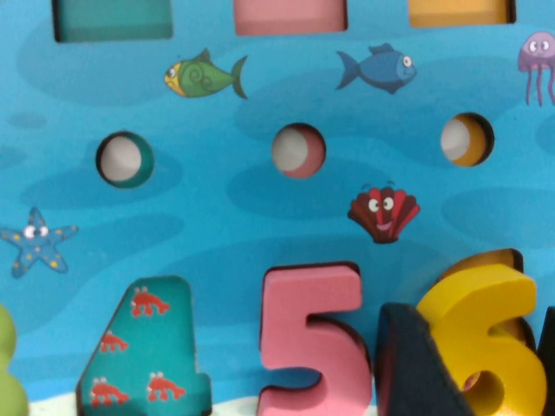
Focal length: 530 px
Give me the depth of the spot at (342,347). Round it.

5 in

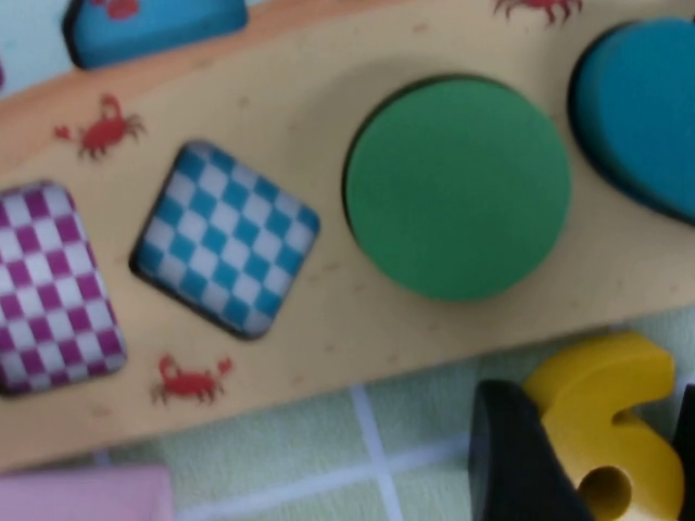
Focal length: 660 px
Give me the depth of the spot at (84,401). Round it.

4 in

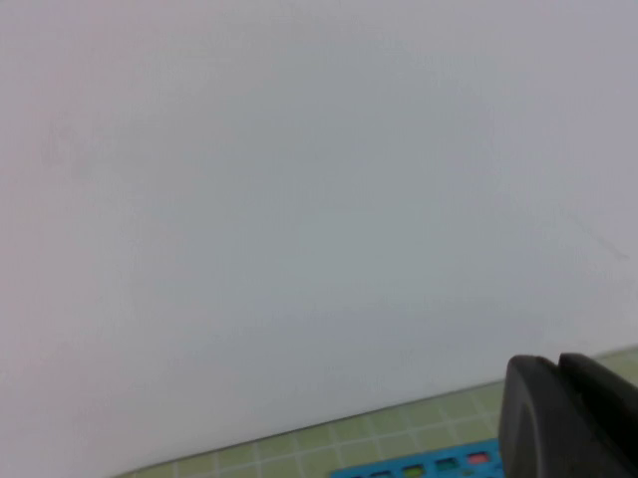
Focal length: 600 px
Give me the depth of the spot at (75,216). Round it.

21 in

